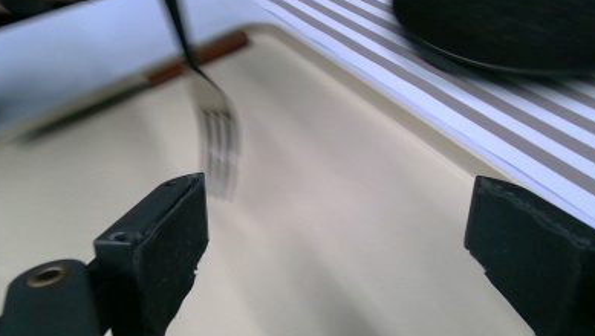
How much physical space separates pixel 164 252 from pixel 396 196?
14.7 cm

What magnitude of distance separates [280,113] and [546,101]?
187 mm

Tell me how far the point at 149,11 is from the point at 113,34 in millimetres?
51

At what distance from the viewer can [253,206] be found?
0.199m

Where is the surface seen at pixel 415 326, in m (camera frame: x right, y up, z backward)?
(0.054, -0.072, -0.150)

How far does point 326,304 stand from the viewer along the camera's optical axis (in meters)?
0.160

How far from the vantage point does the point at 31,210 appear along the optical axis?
21.8 cm

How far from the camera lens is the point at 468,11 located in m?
0.289

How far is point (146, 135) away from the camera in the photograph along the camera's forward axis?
248mm

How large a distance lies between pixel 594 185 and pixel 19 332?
0.248 m

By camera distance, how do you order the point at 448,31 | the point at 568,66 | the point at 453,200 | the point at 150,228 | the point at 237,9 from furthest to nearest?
the point at 237,9
the point at 448,31
the point at 568,66
the point at 453,200
the point at 150,228

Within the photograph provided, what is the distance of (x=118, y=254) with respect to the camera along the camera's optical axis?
0.062 m

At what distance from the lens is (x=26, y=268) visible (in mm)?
192

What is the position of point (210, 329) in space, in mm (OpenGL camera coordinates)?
(-42, -78, -160)

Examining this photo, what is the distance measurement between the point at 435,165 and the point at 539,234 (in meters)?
0.134

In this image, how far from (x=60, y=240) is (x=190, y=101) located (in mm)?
130

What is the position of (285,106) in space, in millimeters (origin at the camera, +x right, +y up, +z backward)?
(-9, 46, -249)

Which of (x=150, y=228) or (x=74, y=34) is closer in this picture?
(x=150, y=228)

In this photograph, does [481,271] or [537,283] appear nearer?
[537,283]

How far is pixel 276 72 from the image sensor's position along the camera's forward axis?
0.905 ft

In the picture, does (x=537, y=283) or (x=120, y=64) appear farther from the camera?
(x=120, y=64)

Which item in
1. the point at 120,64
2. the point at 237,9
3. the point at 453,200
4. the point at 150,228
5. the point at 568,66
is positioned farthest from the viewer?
the point at 237,9

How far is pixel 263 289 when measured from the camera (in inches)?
6.63
